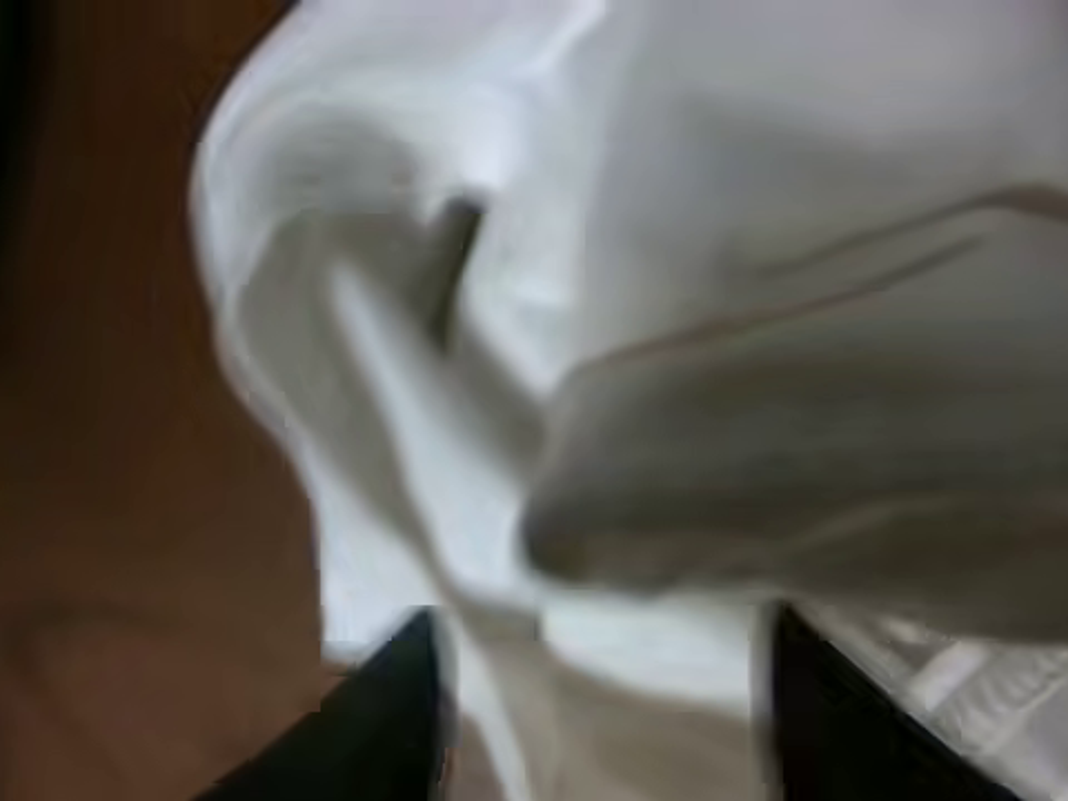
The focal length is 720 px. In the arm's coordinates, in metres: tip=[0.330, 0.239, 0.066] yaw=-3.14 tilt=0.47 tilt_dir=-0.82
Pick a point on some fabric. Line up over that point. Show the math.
Fabric: at (742, 310)
Going straight down, the gripper lands at: (706, 525)
Offset right in the image ~ 0.006 m
Offset up in the image ~ 0.049 m
Image right, in the arm's axes = (cos(yaw), sin(yaw)) = (cos(-3.14), sin(-3.14)) = (-1.000, -0.002)
Image up, in the arm's axes = (-sin(yaw), cos(yaw)) = (0.002, -1.000)
Move = offset right * image right + offset up * image up = 0.006 * (-1.000, -0.002) + 0.049 * (0.002, -1.000) = (-0.006, -0.049) m
Goal = tip + move = (0.330, 0.239) + (-0.006, -0.049) = (0.324, 0.190) m
Distance to move = sqrt((-0.006)**2 + (-0.049)**2) = 0.049 m
Already lined up (within 0.02 m)? 0.049 >= 0.02, so no
